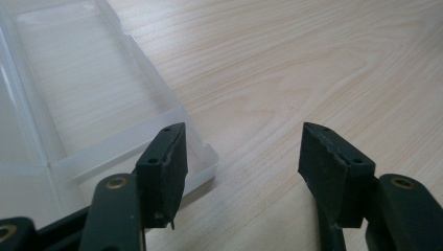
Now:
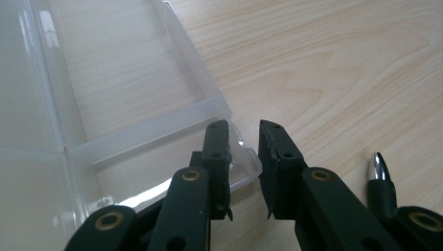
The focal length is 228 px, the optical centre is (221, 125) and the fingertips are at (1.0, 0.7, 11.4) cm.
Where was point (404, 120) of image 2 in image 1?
[348, 132]
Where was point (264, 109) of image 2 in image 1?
[222, 131]
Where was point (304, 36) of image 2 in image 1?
[258, 64]
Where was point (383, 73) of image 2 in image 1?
[329, 92]
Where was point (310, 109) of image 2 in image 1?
[264, 128]
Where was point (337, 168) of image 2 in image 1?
[289, 180]
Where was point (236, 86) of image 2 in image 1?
[197, 112]
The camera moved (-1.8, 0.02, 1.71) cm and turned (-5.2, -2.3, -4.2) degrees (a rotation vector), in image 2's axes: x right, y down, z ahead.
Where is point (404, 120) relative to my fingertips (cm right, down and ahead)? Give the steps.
In image 1: (348, 132)
Lens distortion: small
With the camera's turn undone = (348, 132) rotated by (5.2, 2.3, 4.2) degrees = (360, 121)
Shift in x = 360 - 404 = -44 px
Pixels from centre = 360 - 221 = 139 px
Depth = (focal length · move right - pixels from centre · move ahead) / shift = (228 · (-1.8) - 139 · 1.71) / (-44) = (-410.4 - 237.69) / (-44) = -648.09 / (-44) = 14.7 cm
Right of the camera ≈ 12.0 cm
Down from the camera ≈ -0.3 cm
Offset = (right, down, depth) - fingertips = (12.0, -0.3, 14.7) - (1.0, 0.7, 11.4) = (11.0, -1.0, 3.3) cm
Between the fingers? no
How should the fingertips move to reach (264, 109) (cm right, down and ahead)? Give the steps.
In image 1: (222, 131)
Lens distortion: small
With the camera's turn undone = (222, 131) rotated by (5.2, 2.3, 4.2) degrees = (231, 111)
Shift in x = 231 - 264 = -33 px
Pixels from centre = 231 - 221 = 10 px
Depth = (focal length · move right - pixels from centre · move ahead) / shift = (228 · (-1.8) - 10 · 1.71) / (-33) = (-410.4 - 17.1) / (-33) = -427.5 / (-33) = 13.0 cm
Right of the camera = (x - centre x) · depth / focal length = (264 - 221) · 13.0 / 228 = 2.5 cm
Down from the camera = (y - centre y) · depth / focal length = (109 - 125) · 13.0 / 228 = -0.9 cm
Offset = (right, down, depth) - fingertips = (2.5, -0.9, 13.0) - (1.0, 0.7, 11.4) = (1.5, -1.6, 1.6) cm
Between the fingers? no
